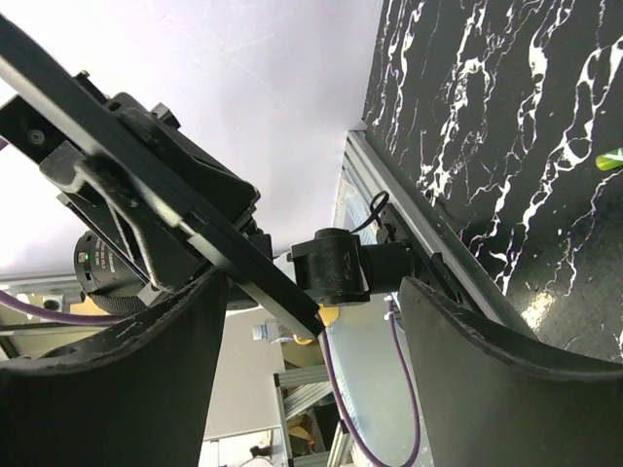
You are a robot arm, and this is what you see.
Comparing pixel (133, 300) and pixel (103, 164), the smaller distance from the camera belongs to pixel (103, 164).
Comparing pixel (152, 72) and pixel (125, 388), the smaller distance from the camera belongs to pixel (125, 388).
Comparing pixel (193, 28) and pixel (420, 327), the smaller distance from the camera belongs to pixel (420, 327).
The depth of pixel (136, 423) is 7.6 centimetres.
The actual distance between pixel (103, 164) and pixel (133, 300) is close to 18.4 centimetres.
